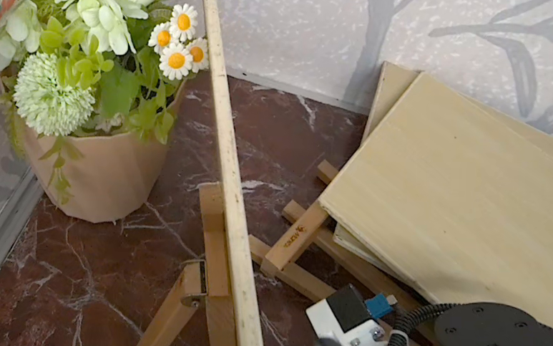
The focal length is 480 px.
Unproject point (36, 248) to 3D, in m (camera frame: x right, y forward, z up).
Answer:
(-0.274, 0.526, -0.086)

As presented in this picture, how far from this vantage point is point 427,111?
0.687m

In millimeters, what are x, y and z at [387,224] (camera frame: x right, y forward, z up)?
(101, 552, -44)

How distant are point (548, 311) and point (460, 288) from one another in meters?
0.086

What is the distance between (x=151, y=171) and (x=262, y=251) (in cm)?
14.8

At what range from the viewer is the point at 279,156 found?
2.258 ft

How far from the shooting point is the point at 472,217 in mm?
607

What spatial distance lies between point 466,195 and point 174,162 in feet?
1.087

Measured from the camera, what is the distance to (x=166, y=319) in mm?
382

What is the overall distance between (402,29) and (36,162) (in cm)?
50.2

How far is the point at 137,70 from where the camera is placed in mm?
382

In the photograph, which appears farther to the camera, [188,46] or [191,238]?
[191,238]

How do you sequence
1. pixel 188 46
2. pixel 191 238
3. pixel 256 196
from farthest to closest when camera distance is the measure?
pixel 256 196, pixel 191 238, pixel 188 46

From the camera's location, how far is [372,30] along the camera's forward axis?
70.5 centimetres

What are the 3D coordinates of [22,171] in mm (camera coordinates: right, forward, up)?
(-350, 617, -5)

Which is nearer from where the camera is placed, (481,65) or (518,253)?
(518,253)

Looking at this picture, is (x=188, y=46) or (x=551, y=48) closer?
(x=188, y=46)

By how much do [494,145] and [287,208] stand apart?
26.3 centimetres

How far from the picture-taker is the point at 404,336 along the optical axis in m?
0.448

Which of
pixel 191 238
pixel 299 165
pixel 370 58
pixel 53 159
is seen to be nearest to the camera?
pixel 53 159

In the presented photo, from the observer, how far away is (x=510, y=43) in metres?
0.695

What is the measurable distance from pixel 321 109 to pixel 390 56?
11.3 centimetres

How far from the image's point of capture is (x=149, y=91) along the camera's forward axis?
40.3cm
